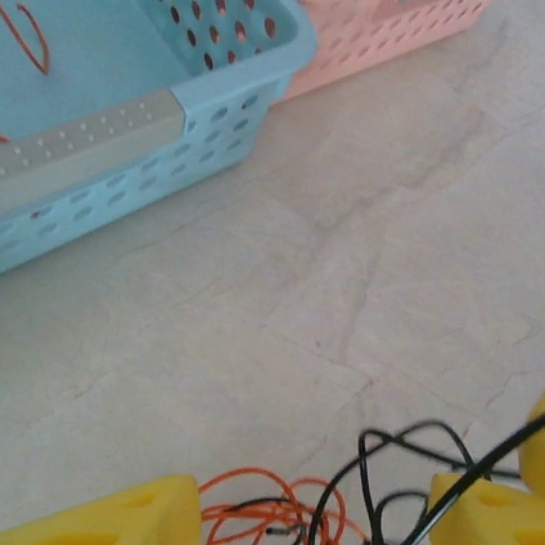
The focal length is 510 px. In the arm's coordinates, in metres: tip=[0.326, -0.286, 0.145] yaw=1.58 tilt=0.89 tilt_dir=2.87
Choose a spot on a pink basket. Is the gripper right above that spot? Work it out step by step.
Pink basket: pixel (361, 32)
Spot straight below the gripper: (215, 510)
Gap right in the picture: about 0.051 m
Gap up in the picture: about 0.223 m
Picture right, in the arm's axes = (cos(yaw), sin(yaw)) = (cos(1.58), sin(1.58)) = (-0.009, 1.000)
Picture up, in the arm's axes = (-sin(yaw), cos(yaw)) = (-1.000, -0.009)
Move = gap right * picture right + gap up * picture up = 0.051 * (-0.009, 1.000) + 0.223 * (-1.000, -0.009) = (-0.223, 0.049) m
New position = tip + move = (0.326, -0.286) + (-0.223, 0.049) = (0.103, -0.237) m
Distance to move = sqrt((-0.223)^2 + 0.049^2) = 0.228 m
Lined up (within 0.02 m)? 0.228 >= 0.02, so no
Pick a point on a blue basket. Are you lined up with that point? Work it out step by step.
Blue basket: pixel (144, 71)
Spot straight below the gripper: (215, 510)
Gap right in the picture: about -0.050 m
Gap up in the picture: about 0.203 m
Picture right, in the arm's axes = (cos(yaw), sin(yaw)) = (cos(1.58), sin(1.58)) = (-0.009, 1.000)
Picture up, in the arm's axes = (-sin(yaw), cos(yaw)) = (-1.000, -0.009)
Move = gap right * picture right + gap up * picture up = -0.050 * (-0.009, 1.000) + 0.203 * (-1.000, -0.009) = (-0.203, -0.052) m
New position = tip + move = (0.326, -0.286) + (-0.203, -0.052) = (0.123, -0.338) m
Distance to move = sqrt((-0.203)^2 + (-0.052)^2) = 0.210 m
Lined up (within 0.02 m)? 0.210 >= 0.02, so no
